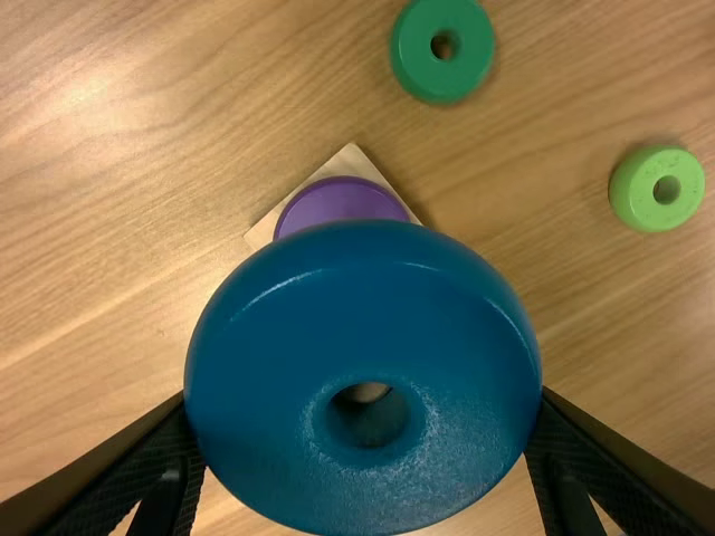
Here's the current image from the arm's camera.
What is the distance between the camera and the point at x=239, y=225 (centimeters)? 26.5 centimeters
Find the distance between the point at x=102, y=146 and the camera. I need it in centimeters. 24.9 centimeters
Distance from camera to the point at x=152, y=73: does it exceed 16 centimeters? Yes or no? yes
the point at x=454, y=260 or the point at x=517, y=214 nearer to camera the point at x=454, y=260
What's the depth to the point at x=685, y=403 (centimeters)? 31.8 centimeters
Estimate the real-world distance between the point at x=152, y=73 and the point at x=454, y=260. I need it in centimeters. 24.2 centimeters
